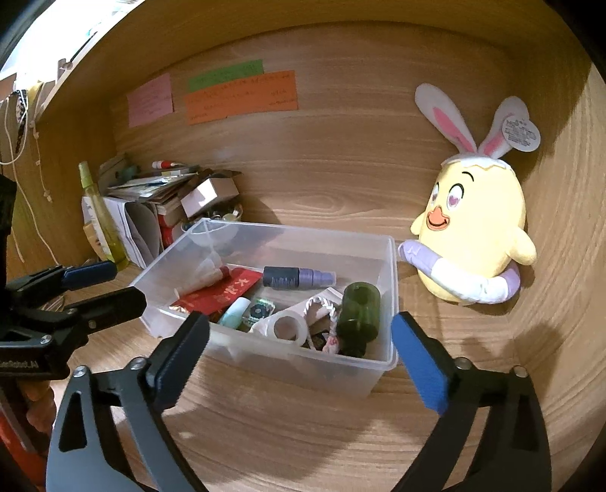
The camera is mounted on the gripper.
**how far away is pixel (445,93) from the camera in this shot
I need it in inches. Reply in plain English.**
The estimated depth of pixel (445,93) from the camera is 8.5 inches.

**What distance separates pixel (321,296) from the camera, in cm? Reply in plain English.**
The distance between the lens and pixel (321,296) is 27.1 centimetres.

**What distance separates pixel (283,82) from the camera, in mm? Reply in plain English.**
Looking through the camera, pixel (283,82) is about 276 millimetres away.

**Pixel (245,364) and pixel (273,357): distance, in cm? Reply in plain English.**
Going straight from pixel (245,364) to pixel (273,357) covers 5.2 centimetres.

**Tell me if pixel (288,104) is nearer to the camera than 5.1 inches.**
no

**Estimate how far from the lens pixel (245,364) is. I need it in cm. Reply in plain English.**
From the lens, pixel (245,364) is about 19.9 centimetres away.

